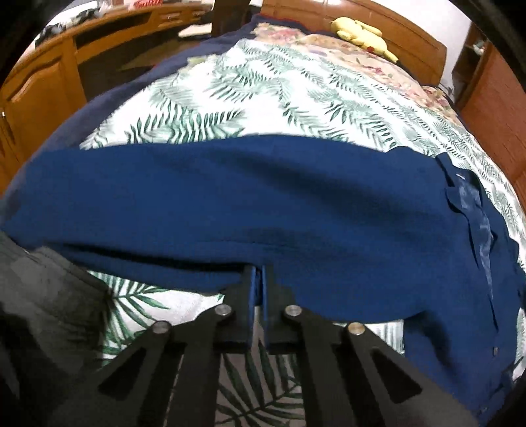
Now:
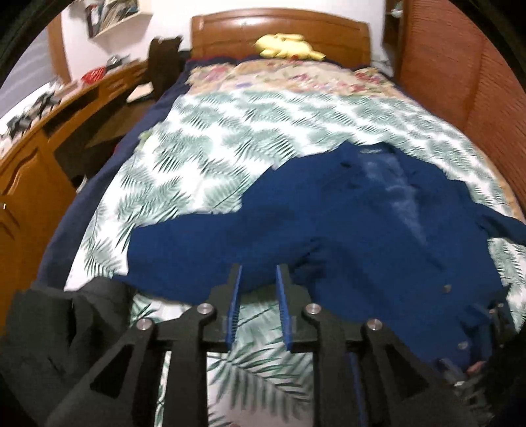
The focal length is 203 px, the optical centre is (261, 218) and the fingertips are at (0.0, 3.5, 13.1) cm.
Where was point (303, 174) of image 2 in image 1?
[416, 173]
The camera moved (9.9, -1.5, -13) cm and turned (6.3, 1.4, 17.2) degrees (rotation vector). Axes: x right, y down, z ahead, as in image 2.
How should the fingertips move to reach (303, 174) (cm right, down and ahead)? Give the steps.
In image 1: (416, 173)
Lens distortion: too large to triangulate
Depth by eye: about 33.3 cm
Right of the camera: about 7.1 cm
Down from the camera: about -7.5 cm
Offset = (right, down, depth) - fingertips = (7.1, -7.5, 33.3) - (0.0, 3.5, 13.1) = (7.1, -11.0, 20.2) cm
Between the fingers? no
